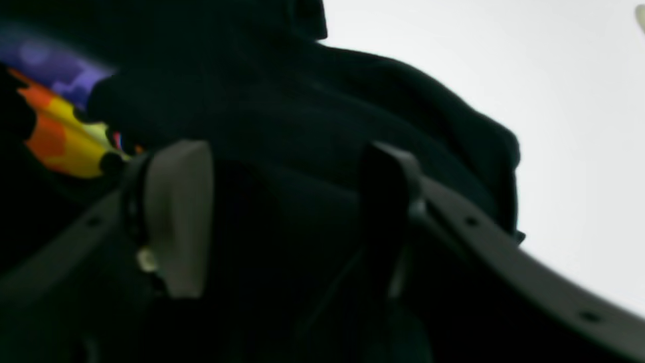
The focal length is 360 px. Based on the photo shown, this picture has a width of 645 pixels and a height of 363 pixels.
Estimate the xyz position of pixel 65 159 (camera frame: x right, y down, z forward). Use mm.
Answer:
(-134, -12, 175)

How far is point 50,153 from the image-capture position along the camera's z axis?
17.4cm

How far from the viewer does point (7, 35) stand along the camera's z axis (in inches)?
6.62

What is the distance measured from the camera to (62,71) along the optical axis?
0.548 ft

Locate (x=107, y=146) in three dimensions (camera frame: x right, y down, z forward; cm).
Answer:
(-11.1, -1.8, 17.7)

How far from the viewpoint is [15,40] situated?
0.552ft

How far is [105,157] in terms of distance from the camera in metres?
0.18

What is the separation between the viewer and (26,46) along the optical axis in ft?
0.55

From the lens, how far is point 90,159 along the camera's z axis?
0.18m

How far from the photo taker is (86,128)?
174 millimetres

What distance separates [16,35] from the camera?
0.17m
